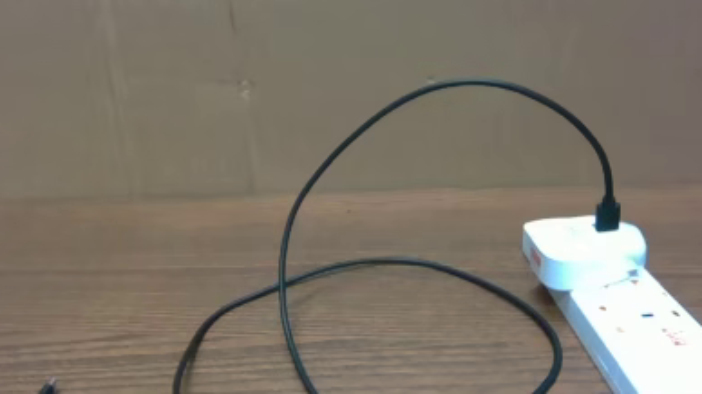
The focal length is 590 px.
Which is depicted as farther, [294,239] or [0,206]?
[0,206]

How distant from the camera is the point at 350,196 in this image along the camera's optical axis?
0.63 metres

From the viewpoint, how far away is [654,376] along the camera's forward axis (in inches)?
12.93

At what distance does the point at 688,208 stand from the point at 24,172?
2.314 feet

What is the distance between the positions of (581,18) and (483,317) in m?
0.31

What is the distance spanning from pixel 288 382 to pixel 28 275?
29.8cm

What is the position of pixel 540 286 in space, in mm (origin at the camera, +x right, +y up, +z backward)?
(140, -67, -453)

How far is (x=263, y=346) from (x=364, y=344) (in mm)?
71

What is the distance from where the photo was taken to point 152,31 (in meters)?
0.60

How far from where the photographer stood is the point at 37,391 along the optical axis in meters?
0.37

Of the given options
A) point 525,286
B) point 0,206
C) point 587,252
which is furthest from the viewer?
point 0,206

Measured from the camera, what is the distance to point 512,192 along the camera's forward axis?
2.004 feet

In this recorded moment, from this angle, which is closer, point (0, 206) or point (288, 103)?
point (288, 103)

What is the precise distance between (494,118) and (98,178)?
0.45m

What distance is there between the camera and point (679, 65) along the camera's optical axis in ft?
1.87

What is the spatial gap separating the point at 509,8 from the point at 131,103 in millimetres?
400

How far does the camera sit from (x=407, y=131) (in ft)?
2.02

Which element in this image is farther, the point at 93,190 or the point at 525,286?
the point at 93,190

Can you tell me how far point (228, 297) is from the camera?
464 mm

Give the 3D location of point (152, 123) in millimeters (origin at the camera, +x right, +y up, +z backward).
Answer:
(-220, 81, -635)

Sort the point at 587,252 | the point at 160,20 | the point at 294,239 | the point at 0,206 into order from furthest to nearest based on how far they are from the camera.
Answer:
the point at 0,206, the point at 160,20, the point at 294,239, the point at 587,252

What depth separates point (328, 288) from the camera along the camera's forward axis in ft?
1.54

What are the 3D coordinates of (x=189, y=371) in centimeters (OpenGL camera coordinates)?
(-11.0, -11.8, -38.6)
